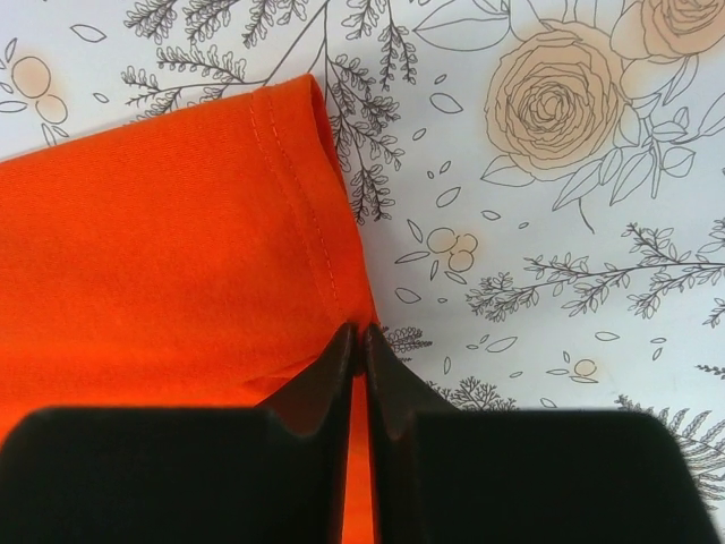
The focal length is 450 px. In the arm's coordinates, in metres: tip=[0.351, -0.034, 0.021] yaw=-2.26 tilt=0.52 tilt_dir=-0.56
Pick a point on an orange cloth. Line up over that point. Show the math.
Orange cloth: pixel (182, 265)
Spot straight below the gripper: (360, 322)
Error right in the image ≈ -0.061 m
Error up in the image ≈ 0.019 m
Image right, in the arm's axes = (cos(yaw), sin(yaw)) = (cos(-2.26), sin(-2.26)) = (-0.636, -0.772)
Image up, in the arm's axes = (-sin(yaw), cos(yaw)) = (0.772, -0.636)
Move = error right · image right + error up · image up = -0.061 · (-0.636, -0.772) + 0.019 · (0.772, -0.636) = (0.053, 0.035) m
Target = tip + move = (0.351, -0.034) + (0.053, 0.035) = (0.404, 0.001) m
Length of the move = √(0.053² + 0.035²) = 0.064 m
Lined up already (within 0.02 m)? 0.064 ≥ 0.02, so no
